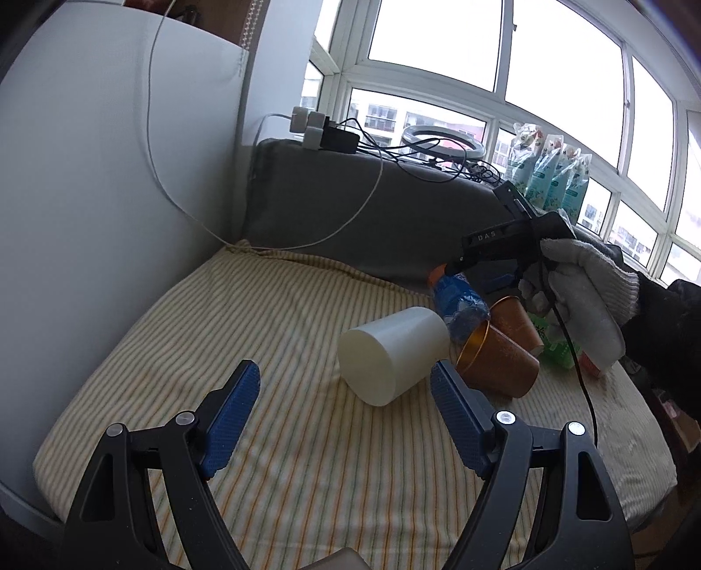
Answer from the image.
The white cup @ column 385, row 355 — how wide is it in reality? ~6.7 cm
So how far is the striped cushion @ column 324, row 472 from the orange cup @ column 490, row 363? ~19.1 cm
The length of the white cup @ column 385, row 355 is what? ~11.3 cm
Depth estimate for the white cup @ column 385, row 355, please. ~20.6 cm
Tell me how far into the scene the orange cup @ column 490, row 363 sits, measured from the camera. ~24.3 cm
